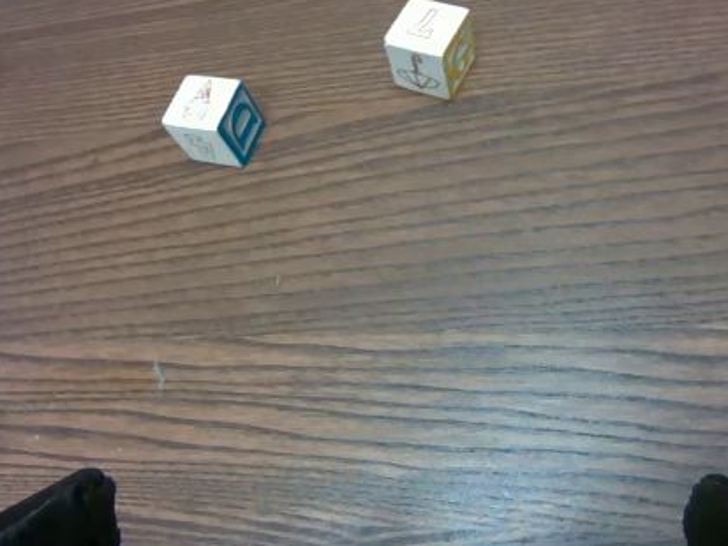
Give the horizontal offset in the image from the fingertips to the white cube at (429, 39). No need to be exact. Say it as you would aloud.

Five millimetres right.

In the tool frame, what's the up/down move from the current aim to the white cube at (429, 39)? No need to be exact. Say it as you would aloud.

Sixty-nine millimetres up.

